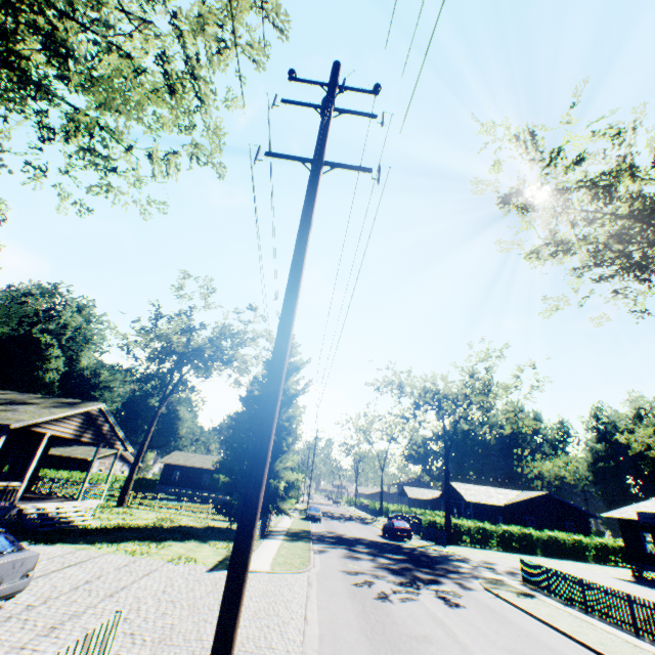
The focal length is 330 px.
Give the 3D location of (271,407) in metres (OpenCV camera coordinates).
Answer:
(-0.66, 0.95, 3.88)

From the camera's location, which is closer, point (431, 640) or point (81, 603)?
point (81, 603)

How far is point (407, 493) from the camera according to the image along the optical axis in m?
77.1

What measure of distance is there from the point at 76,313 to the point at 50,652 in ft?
175

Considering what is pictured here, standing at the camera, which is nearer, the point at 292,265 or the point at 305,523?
the point at 292,265

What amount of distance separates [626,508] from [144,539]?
136 feet

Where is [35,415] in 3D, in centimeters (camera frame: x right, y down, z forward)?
(-1457, 436, 1633)

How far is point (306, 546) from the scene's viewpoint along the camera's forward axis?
21469 millimetres

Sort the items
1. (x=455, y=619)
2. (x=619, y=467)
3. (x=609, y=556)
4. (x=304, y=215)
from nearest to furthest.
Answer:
(x=304, y=215) < (x=455, y=619) < (x=609, y=556) < (x=619, y=467)

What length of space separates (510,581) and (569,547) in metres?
25.5

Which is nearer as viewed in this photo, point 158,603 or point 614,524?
point 158,603

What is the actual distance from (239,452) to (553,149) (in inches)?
2058

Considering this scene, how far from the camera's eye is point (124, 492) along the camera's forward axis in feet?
96.5

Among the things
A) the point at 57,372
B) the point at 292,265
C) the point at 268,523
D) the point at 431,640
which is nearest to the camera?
the point at 292,265

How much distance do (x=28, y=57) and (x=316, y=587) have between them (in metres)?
19.9

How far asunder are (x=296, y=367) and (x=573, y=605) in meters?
22.4

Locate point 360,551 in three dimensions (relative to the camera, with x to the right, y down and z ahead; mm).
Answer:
(2325, 15630, 22891)

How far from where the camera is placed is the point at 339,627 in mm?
9445

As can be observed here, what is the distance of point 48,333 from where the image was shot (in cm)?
4447

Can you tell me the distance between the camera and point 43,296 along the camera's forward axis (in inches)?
1788

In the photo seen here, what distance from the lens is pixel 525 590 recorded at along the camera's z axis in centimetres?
1708

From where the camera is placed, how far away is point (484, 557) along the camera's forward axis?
91.9ft

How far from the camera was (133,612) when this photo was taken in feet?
28.7
